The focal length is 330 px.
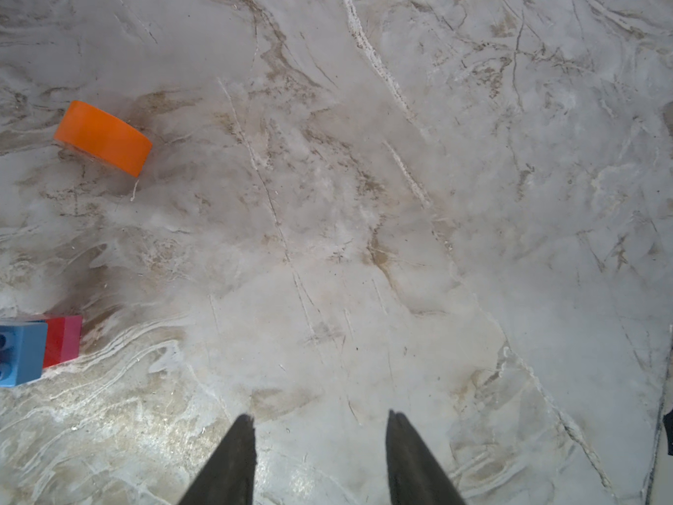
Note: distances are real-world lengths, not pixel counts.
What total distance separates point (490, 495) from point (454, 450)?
1.72 inches

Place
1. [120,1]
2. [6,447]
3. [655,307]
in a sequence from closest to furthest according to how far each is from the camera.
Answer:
[6,447], [120,1], [655,307]

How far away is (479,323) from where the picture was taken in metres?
0.294

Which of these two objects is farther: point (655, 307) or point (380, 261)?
point (655, 307)

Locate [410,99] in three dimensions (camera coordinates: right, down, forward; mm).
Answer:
(68, -133, 308)

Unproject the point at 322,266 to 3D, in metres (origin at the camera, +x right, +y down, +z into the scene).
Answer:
(-0.012, 0.011, 0.284)

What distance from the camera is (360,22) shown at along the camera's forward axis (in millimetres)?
310

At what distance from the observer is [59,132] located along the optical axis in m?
0.239

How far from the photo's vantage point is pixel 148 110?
0.921ft

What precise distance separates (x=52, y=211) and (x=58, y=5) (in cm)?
17.6

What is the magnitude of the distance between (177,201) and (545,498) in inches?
15.14

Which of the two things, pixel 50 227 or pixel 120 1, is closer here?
pixel 50 227

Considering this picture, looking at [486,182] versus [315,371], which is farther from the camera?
[486,182]

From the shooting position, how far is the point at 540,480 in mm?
287

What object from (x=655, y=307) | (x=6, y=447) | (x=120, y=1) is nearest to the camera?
(x=6, y=447)

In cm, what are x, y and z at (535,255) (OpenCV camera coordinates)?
(17.8, 0.2, 30.6)

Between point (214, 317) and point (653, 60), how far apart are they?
48.1 centimetres

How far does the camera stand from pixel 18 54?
0.273m

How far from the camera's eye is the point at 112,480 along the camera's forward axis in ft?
0.827

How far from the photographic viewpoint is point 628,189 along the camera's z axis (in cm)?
32.1

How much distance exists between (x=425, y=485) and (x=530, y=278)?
0.281m

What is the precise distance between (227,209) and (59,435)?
0.680ft

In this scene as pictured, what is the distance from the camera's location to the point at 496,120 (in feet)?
1.032
